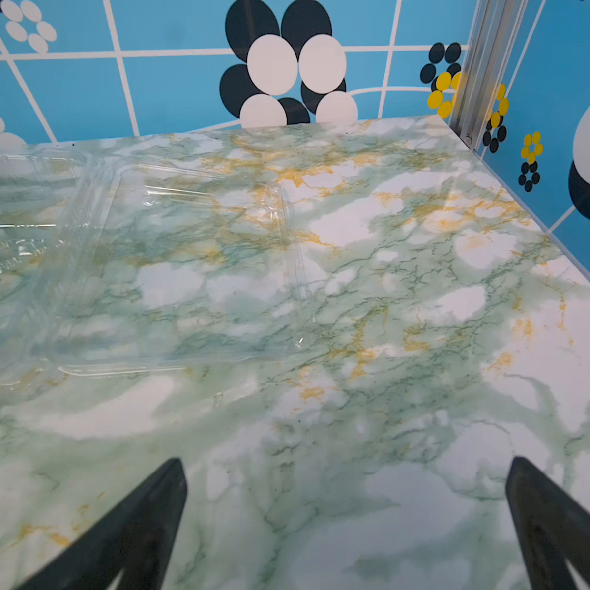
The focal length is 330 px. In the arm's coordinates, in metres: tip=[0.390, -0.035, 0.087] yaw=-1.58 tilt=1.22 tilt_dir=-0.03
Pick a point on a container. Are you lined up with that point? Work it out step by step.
Container: at (183, 287)
Going straight down, the gripper lands at: (330, 529)
Gap right in the image ≈ -0.107 m
Gap up in the image ≈ 0.131 m
Image right, in the arm's axes = (cos(yaw), sin(yaw)) = (cos(-1.58), sin(-1.58)) = (-0.009, -1.000)
Image up, in the arm's axes = (-sin(yaw), cos(yaw)) = (1.000, -0.009)
Move = gap right × image right + gap up × image up = -0.107 × (-0.009, -1.000) + 0.131 × (1.000, -0.009) = (0.132, 0.106) m
Goal = tip + move = (0.390, -0.035) + (0.132, 0.106) = (0.522, 0.071) m
Distance to move = √(0.132² + 0.106²) = 0.169 m
Lined up (within 0.02 m)? 0.169 ≥ 0.02, so no
